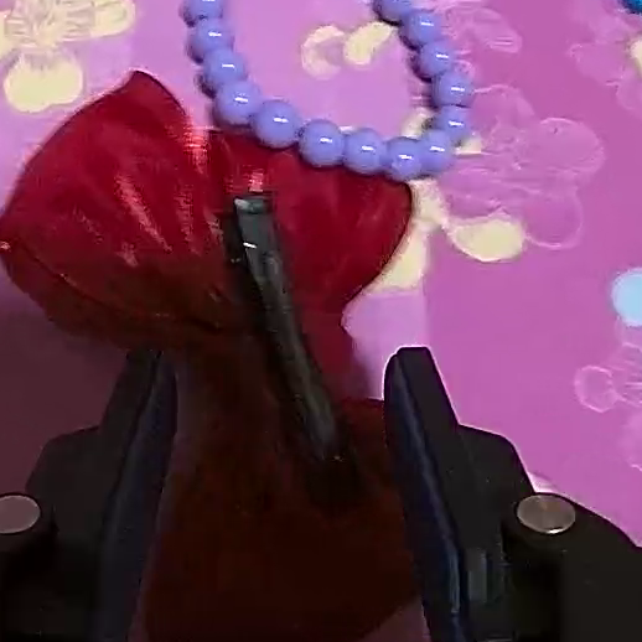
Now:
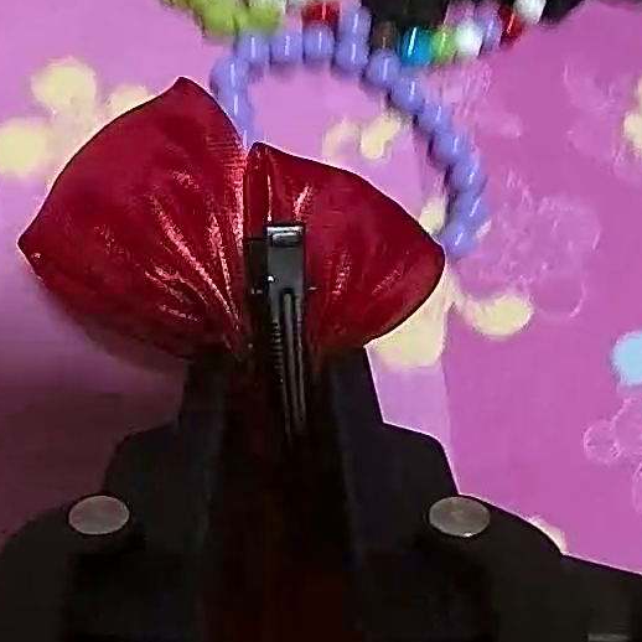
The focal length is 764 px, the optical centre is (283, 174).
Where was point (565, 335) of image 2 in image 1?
[560, 266]
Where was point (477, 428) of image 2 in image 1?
[461, 362]
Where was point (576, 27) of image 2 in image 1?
out of view
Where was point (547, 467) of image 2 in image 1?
[533, 410]
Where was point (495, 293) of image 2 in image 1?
[483, 216]
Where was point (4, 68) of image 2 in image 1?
out of view
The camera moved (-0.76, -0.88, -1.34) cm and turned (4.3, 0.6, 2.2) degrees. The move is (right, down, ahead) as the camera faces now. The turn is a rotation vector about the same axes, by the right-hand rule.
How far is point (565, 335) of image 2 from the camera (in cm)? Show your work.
Match in image 1: (560, 266)
Lens distortion: too large to triangulate
Depth ≈ 18.0 cm
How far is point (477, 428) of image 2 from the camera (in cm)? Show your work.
Match in image 1: (461, 362)
Lens distortion: too large to triangulate
Depth ≈ 16.2 cm
